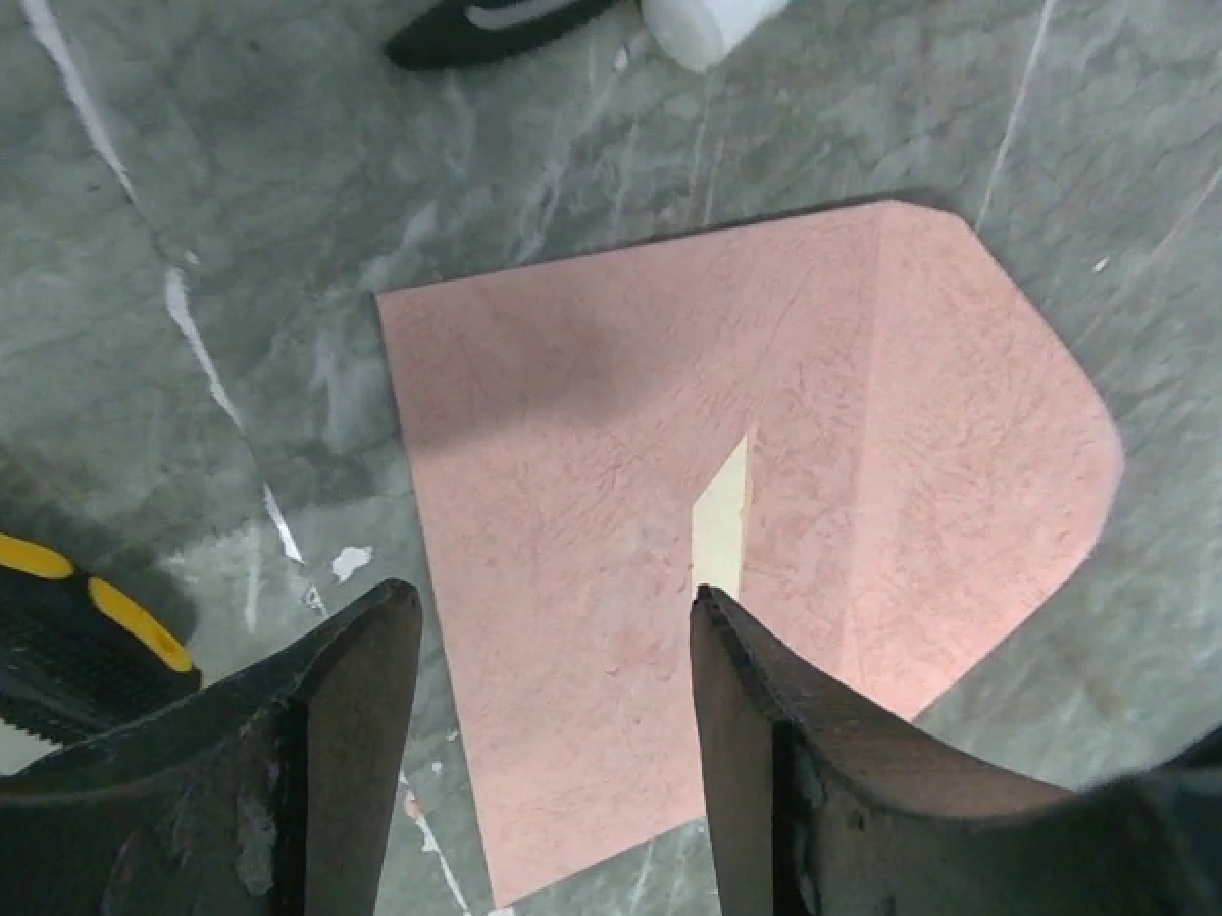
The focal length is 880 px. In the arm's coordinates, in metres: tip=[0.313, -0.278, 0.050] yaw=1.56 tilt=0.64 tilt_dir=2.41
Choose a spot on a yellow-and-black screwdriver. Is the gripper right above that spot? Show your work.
Yellow-and-black screwdriver: pixel (23, 631)
Going straight down, the gripper lands at: (480, 512)
Offset right in the image ~ -0.079 m
Offset up in the image ~ 0.004 m
Image right, in the arm's axes = (cos(yaw), sin(yaw)) = (cos(1.56), sin(1.56)) = (0.011, 1.000)
Image up, in the arm's axes = (-sin(yaw), cos(yaw)) = (-1.000, 0.011)
Move = offset right * image right + offset up * image up = -0.079 * (0.011, 1.000) + 0.004 * (-1.000, 0.011) = (-0.005, -0.079) m
Target = tip + move = (0.313, -0.278) + (-0.005, -0.079) = (0.308, -0.357) m
Length of the move = sqrt((-0.005)**2 + (-0.079)**2) = 0.079 m
Lined up (within 0.02 m)? 0.079 >= 0.02, so no
